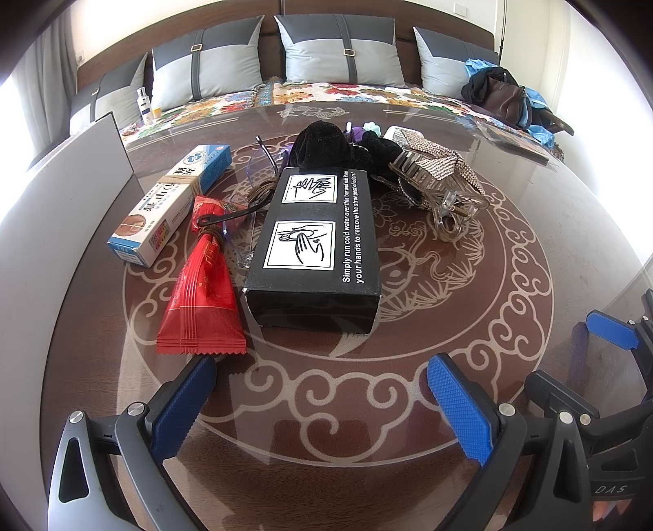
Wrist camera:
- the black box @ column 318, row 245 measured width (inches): 2.2
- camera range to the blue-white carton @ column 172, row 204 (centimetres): 15.7
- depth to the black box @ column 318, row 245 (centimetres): 11.2
